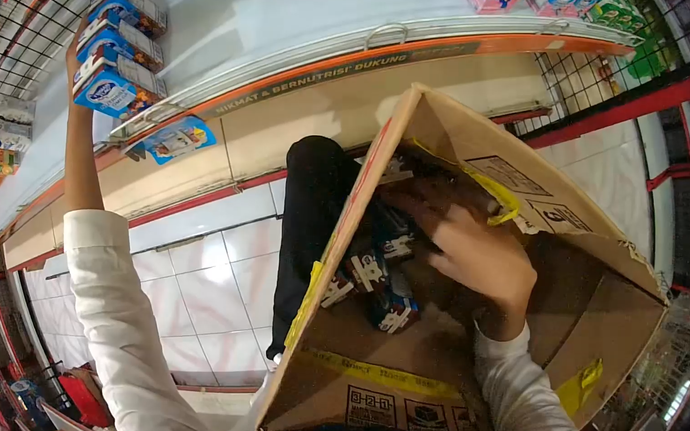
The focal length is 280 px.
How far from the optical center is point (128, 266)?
0.784 feet

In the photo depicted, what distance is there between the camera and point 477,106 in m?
0.610

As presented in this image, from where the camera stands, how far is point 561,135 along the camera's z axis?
29.32 inches

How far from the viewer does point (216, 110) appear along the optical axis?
0.914 ft

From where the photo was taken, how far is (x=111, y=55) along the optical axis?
0.507 feet

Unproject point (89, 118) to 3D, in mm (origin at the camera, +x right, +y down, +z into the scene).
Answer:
(-290, -110, 203)

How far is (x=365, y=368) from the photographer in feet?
0.805

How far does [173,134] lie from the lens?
0.286 m

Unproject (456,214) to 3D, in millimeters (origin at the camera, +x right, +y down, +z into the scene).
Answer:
(90, 0, 212)

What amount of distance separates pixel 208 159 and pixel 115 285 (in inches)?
18.12

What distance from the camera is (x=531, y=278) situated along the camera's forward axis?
0.657 ft

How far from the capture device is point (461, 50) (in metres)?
0.265

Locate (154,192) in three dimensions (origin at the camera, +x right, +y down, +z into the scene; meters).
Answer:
(-0.516, -0.059, 0.627)
